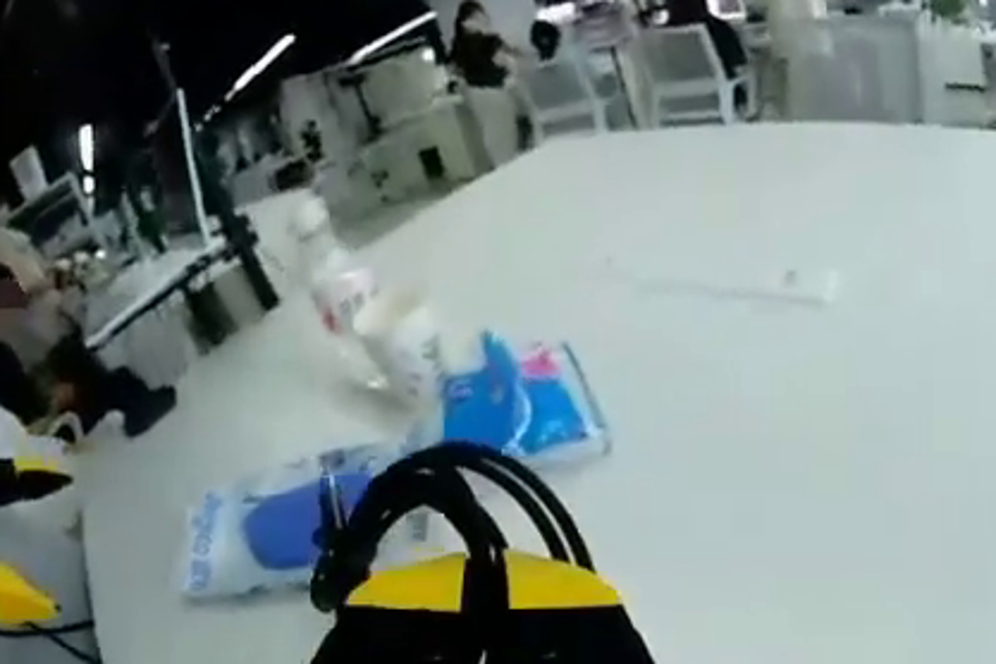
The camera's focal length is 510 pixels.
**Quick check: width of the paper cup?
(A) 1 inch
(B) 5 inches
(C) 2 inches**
C

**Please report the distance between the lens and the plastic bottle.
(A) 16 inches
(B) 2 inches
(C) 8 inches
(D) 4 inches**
A

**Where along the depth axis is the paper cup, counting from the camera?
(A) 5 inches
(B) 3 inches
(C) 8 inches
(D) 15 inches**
D

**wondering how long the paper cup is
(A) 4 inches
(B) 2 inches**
A

